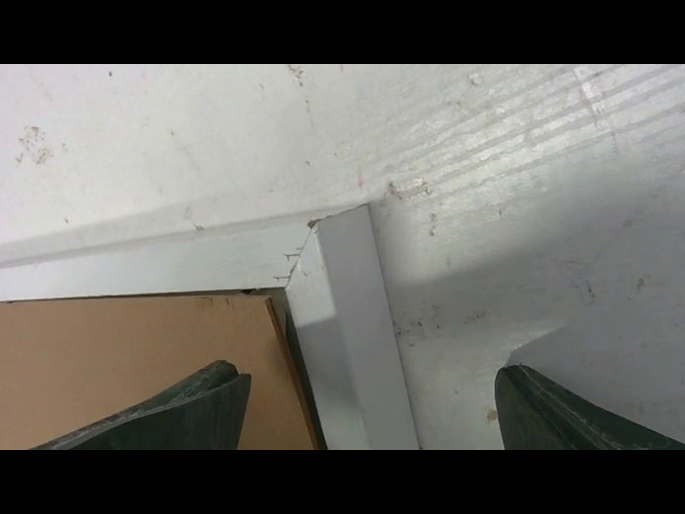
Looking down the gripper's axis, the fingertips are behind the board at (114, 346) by 0.05 metres.
